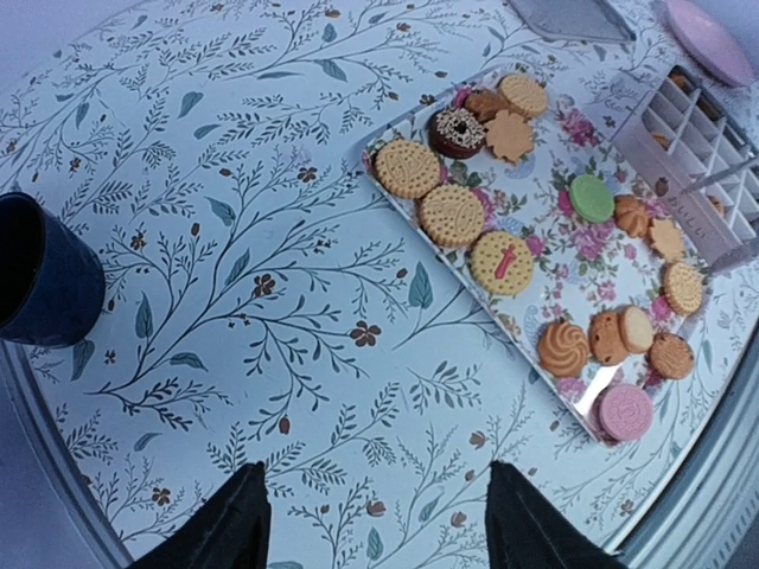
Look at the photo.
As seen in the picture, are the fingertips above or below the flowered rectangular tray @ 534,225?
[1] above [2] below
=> 2
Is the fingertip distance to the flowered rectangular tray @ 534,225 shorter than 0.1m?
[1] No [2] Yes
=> 1
